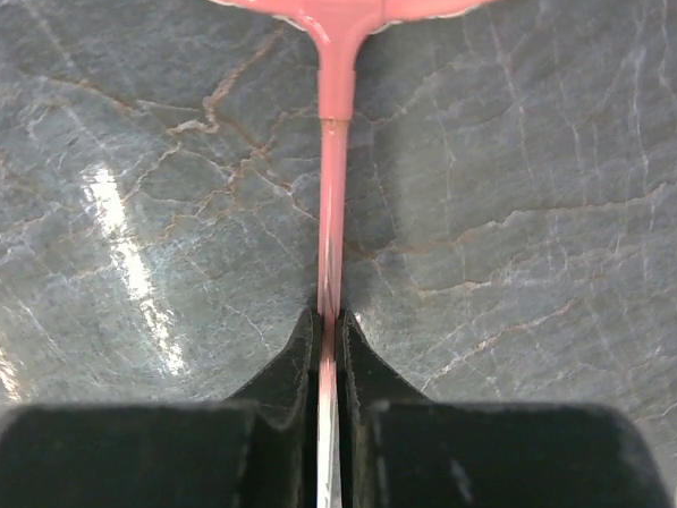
Pixel 335,194 is how far from the camera?
A. 9.2 inches B. 5.3 inches
B. 5.3 inches

So how far away from us is pixel 656,307 in this picture?
A. 33.0 inches B. 19.1 inches C. 11.0 inches D. 6.4 inches
D. 6.4 inches

Tell me how far into the scene pixel 180,504 sits, measured from the camera.
A. 1.2 inches B. 0.7 inches
A. 1.2 inches

Which has the lower depth value, pixel 107,370 or pixel 192,87?
A. pixel 107,370 B. pixel 192,87
B. pixel 192,87

